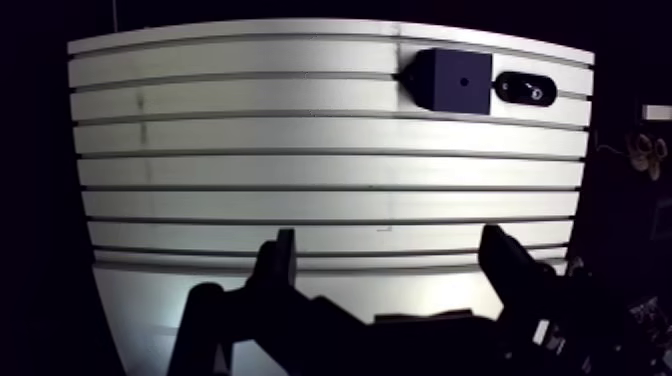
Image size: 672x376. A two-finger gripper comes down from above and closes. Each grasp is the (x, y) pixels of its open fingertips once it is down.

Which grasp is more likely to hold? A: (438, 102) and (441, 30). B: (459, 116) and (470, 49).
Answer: B

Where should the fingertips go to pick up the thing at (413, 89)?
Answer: [[446, 116], [448, 44]]

